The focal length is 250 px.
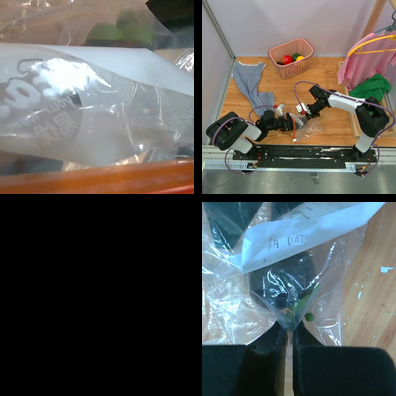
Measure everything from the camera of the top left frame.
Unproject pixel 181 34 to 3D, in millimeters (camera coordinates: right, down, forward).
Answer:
(49, -36, 142)

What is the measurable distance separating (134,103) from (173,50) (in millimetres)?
44

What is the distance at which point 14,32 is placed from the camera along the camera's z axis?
130 millimetres

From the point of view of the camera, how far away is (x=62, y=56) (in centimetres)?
10.7

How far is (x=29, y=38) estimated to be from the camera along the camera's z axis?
13.7cm

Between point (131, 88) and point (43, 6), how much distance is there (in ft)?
0.234

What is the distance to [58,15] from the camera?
152 millimetres

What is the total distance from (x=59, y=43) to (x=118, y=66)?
1.92 inches

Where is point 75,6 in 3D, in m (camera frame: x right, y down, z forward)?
(-0.014, -0.057, 0.162)

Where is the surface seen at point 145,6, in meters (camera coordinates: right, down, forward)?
(0.031, -0.056, 0.155)

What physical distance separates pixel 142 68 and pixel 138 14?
45mm

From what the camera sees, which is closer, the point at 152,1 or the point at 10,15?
the point at 10,15

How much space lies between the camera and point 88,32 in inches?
6.07

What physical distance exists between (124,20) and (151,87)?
0.049m

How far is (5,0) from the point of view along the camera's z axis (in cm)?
12.9

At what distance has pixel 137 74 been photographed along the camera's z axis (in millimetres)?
120

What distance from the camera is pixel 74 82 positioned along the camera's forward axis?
0.357 ft

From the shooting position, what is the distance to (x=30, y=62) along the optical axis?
4.03 inches
